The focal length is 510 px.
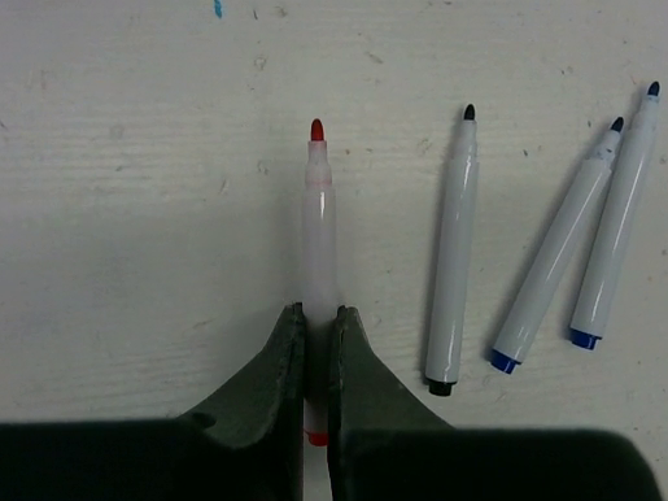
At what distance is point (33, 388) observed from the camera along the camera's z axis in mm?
149

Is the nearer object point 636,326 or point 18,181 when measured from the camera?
point 18,181

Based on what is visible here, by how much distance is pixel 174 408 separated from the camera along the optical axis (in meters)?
0.15

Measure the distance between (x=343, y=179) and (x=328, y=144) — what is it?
0.01 metres

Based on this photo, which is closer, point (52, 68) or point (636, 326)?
point (52, 68)

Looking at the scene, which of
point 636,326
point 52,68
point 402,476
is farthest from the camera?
point 636,326

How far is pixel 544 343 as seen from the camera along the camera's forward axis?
16.1cm

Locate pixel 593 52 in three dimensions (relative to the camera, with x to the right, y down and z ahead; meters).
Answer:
(0.083, -0.064, 0.155)

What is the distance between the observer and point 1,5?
0.14 m

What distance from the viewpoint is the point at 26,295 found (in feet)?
0.48

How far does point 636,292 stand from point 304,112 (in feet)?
0.41

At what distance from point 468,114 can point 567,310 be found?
0.233ft

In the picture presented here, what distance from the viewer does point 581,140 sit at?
0.16 m

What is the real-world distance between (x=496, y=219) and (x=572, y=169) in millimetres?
30

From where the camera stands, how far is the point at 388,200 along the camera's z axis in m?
0.15

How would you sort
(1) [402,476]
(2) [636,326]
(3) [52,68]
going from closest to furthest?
1. (1) [402,476]
2. (3) [52,68]
3. (2) [636,326]

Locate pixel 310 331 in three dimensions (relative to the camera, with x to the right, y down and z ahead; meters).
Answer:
(-0.005, 0.019, 0.122)

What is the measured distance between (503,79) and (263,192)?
0.08m

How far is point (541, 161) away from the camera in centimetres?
15.6

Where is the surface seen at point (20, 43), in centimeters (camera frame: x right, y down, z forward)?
(-8.6, -5.7, 14.0)

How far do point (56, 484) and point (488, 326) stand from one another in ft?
0.47

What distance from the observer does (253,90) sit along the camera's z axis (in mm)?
147

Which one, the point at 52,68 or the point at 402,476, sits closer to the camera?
the point at 402,476
